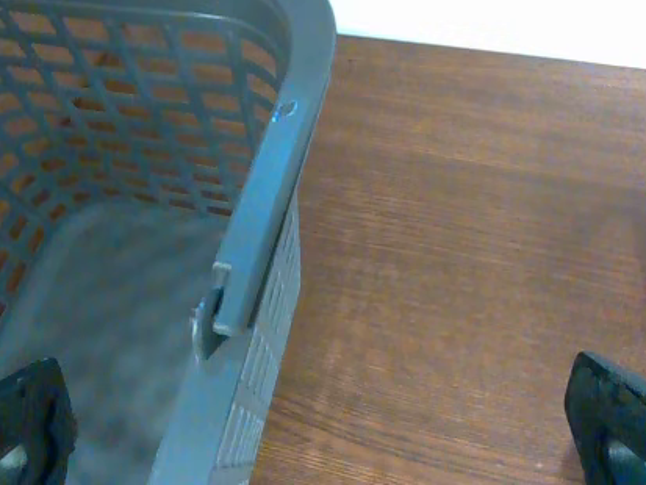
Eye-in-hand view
how far ahead along the gripper direction is the grey basket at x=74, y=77
Measure in centimeters. Digits only. 29
Is the grey basket on the left or right of the gripper as seen in the photo? left
